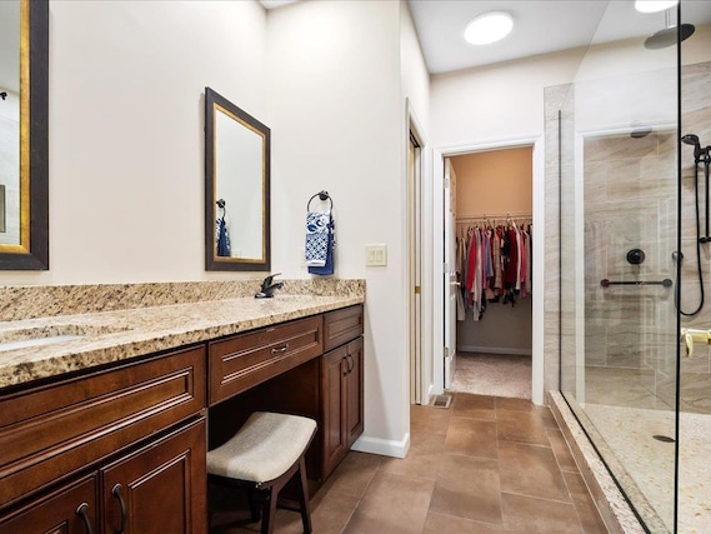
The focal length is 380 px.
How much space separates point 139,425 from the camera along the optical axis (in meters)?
0.80

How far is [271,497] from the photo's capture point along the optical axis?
3.83 feet

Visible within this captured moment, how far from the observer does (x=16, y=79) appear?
3.68 feet

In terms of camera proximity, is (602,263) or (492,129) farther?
(492,129)

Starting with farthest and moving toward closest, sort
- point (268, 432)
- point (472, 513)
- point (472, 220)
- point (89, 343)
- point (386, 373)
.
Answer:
point (472, 220) → point (386, 373) → point (472, 513) → point (268, 432) → point (89, 343)

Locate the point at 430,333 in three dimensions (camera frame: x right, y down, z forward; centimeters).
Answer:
(60, 54, 307)

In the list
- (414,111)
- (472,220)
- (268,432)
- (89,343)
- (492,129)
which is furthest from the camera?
(472,220)

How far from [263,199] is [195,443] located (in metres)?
1.63

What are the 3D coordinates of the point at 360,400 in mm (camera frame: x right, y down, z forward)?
(27, 760, 2143)

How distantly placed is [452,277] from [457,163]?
203 centimetres

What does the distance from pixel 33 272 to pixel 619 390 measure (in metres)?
2.88

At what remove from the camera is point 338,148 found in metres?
2.25

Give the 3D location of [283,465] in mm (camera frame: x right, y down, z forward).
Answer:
(-229, 625, 1179)

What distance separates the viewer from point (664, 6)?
1.78 m

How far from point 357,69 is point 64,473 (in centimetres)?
224

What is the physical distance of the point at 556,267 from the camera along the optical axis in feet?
9.59

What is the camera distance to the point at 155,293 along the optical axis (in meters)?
1.56

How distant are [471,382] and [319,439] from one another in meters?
2.27

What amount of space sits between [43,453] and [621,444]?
2.41 meters

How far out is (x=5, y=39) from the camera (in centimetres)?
110

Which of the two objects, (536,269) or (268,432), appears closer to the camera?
(268,432)

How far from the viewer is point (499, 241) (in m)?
4.43
